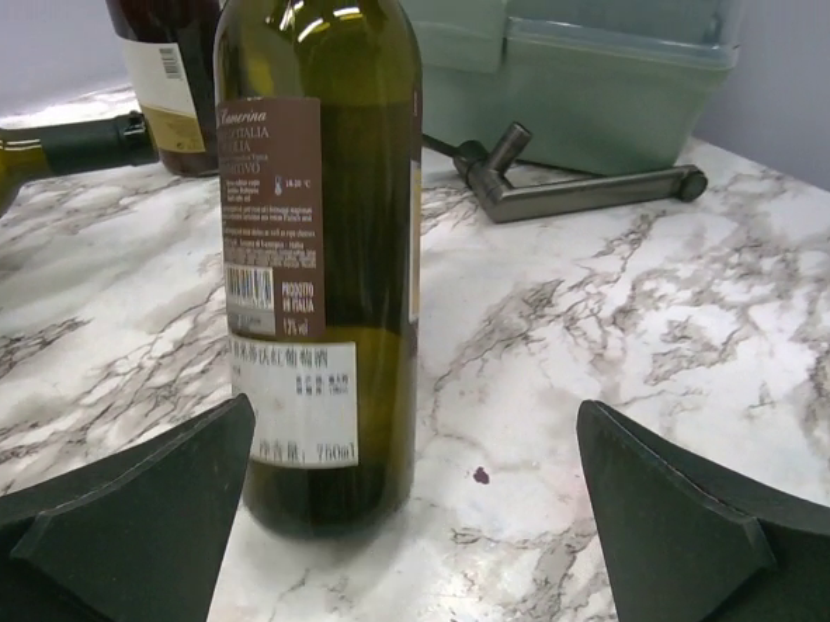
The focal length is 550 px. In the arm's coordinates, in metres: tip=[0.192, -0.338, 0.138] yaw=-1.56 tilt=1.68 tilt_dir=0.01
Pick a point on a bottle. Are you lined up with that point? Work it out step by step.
Bottle: pixel (316, 76)
Going straight down, the gripper lands at: (402, 596)
Error right in the image ≈ -0.035 m
Error up in the image ≈ 0.088 m
Image right, in the arm's axes = (cos(yaw), sin(yaw)) = (cos(-1.56), sin(-1.56)) = (0.011, -1.000)
Image up, in the arm's axes = (-sin(yaw), cos(yaw)) = (1.000, 0.011)
Move = error right · image right + error up · image up = -0.035 · (0.011, -1.000) + 0.088 · (1.000, 0.011) = (0.088, 0.036) m
Target = tip + move = (0.192, -0.338) + (0.088, 0.036) = (0.280, -0.302) m
Length of the move = √(0.088² + 0.036²) = 0.095 m
Lined up (within 0.02 m)? 0.095 ≥ 0.02, so no
